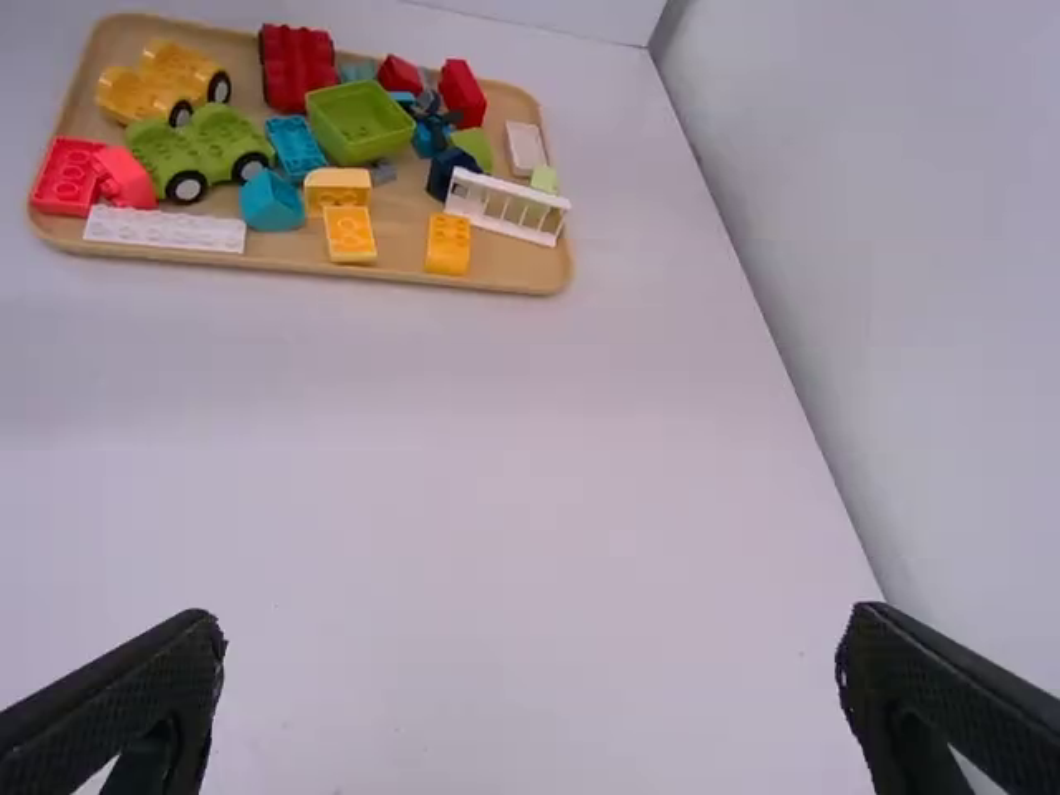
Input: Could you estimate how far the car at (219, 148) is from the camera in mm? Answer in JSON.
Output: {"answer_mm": 467}
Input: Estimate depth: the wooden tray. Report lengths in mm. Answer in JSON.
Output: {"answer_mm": 522}
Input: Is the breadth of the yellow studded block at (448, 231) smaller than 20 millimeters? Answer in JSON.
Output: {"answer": false}
